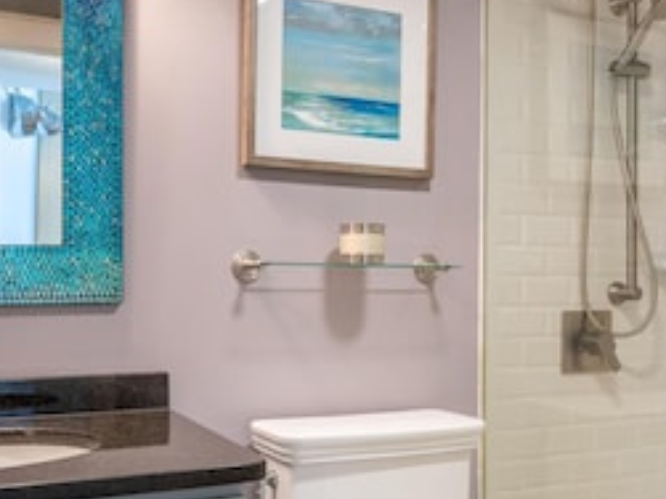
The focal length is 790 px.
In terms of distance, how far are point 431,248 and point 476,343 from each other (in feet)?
0.87

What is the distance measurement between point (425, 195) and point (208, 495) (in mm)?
1034

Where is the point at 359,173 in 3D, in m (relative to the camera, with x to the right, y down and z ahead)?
(0.06, -0.16, 1.83)

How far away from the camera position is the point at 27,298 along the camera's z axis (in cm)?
152

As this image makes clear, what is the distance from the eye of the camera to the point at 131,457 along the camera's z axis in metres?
1.13

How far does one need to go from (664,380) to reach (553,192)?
54 centimetres

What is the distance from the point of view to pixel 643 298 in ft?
6.42

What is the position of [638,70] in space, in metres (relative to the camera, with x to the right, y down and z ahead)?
(0.74, -0.42, 2.01)

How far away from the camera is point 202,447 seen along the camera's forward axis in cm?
121

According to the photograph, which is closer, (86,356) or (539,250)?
(86,356)

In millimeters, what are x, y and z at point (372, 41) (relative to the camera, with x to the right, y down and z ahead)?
(88, -459, 1877)

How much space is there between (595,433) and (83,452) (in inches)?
51.1

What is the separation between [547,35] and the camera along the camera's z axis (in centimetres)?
203

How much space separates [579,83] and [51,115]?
49.1 inches

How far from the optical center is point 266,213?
1.75 metres

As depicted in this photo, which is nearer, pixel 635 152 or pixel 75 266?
pixel 75 266

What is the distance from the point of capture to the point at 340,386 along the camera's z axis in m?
1.78

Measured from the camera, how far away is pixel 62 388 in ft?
4.96

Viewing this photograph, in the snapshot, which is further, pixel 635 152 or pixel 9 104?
pixel 635 152

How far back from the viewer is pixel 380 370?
1830mm

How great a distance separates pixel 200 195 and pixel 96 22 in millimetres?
383
